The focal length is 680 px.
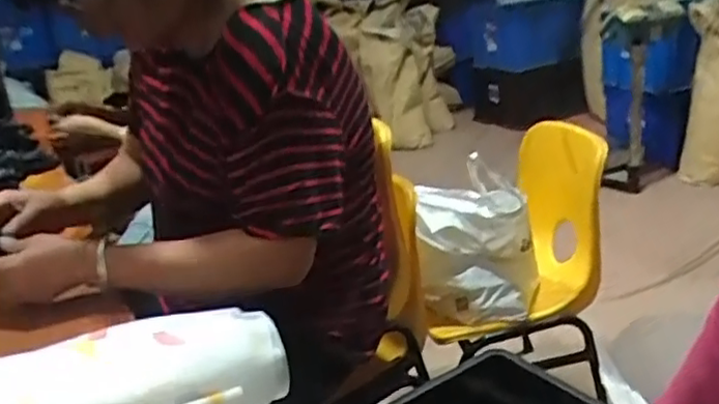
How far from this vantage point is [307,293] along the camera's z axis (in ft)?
2.888

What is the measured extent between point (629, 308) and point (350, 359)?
1548mm

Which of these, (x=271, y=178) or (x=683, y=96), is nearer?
(x=271, y=178)

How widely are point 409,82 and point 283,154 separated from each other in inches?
78.20

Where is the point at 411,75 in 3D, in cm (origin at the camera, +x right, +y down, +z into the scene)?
(20.7, -50.3, 267.8)

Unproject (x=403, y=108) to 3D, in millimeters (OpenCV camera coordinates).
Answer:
(176, -375, 2703)

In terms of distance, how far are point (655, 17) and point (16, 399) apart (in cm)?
195.0

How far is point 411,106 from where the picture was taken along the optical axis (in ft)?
9.103

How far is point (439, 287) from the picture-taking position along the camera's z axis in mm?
1205

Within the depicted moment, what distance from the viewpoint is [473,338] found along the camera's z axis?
1164 mm

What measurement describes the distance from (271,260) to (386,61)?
6.135 feet

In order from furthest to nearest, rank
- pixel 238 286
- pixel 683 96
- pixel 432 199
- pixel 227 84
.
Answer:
pixel 683 96, pixel 432 199, pixel 238 286, pixel 227 84

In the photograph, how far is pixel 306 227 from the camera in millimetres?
785

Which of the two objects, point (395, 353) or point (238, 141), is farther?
point (395, 353)

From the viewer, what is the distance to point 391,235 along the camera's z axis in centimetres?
102.4

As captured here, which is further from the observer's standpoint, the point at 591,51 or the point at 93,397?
the point at 591,51

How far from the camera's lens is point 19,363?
0.539 meters

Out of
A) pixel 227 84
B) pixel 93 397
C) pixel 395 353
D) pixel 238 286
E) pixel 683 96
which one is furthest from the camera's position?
pixel 683 96

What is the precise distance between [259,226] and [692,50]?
75.86 inches

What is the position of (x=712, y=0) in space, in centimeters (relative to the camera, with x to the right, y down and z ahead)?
(102.9, -58.8, 197.0)

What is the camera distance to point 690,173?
2240 mm

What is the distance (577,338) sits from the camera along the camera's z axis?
121.5cm
